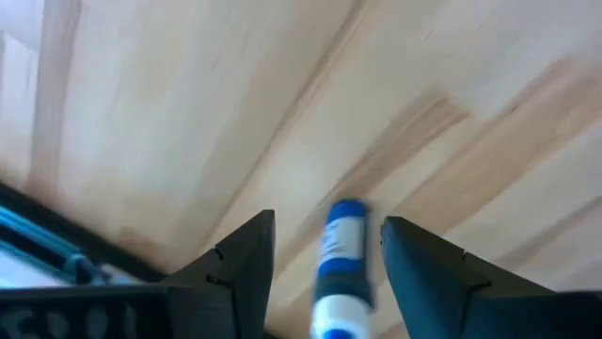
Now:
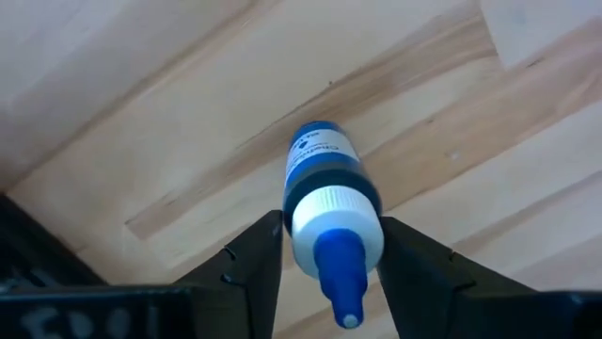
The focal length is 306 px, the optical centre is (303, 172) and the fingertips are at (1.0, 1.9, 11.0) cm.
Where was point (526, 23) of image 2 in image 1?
[488, 83]
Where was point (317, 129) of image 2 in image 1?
[339, 217]
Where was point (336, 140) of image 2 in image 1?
[347, 236]
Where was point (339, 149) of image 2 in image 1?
[345, 249]
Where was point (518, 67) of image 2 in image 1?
[497, 117]
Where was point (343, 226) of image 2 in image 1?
[342, 327]
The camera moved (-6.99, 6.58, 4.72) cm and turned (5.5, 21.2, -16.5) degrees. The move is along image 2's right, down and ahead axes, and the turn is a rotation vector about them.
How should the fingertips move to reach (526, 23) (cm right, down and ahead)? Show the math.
In image 1: (488, 83)
Lens distortion: small
With the camera's turn undone = (488, 83) rotated by (-5.5, -21.2, 16.5) degrees = (367, 157)
Disparity in x = 367 - 526 = -159 px
Pixels from centre = 367 - 303 = 64 px
Depth = (focal length * move right - pixels from centre * move ahead) / disparity = (306 * (-6.99) - 64 * 4.72) / (-159) = (-2138.94 - 302.08) / (-159) = -2441.02 / (-159) = 15.4 cm
Right of the camera ≈ 11.4 cm
Down from the camera ≈ -7.6 cm
Offset = (right, down, depth) - fingertips = (11.4, -7.6, 15.4) - (1.0, 1.9, 11.0) = (10.4, -9.5, 4.4) cm
If I closed now, would that point be between the fingertips? no
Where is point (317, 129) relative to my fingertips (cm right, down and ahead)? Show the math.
In image 1: (339, 217)
Lens distortion: small
With the camera's turn undone = (339, 217) rotated by (-5.5, -21.2, 16.5) degrees = (205, 241)
Disparity in x = 205 - 317 = -112 px
Pixels from centre = 205 - 303 = -98 px
Depth = (focal length * move right - pixels from centre * move ahead) / disparity = (306 * (-6.99) - (-98) * 4.72) / (-112) = (-2138.94 - (-462.56)) / (-112) = -1676.38 / (-112) = 15.0 cm
Right of the camera = (x - centre x) * depth / focal length = (317 - 303) * 15.0 / 306 = 0.7 cm
Down from the camera = (y - centre y) * depth / focal length = (129 - 172) * 15.0 / 306 = -2.1 cm
Offset = (right, down, depth) - fingertips = (0.7, -2.1, 15.0) - (1.0, 1.9, 11.0) = (-0.3, -4.0, 4.0) cm
If I closed now, would that point be between the fingertips? no
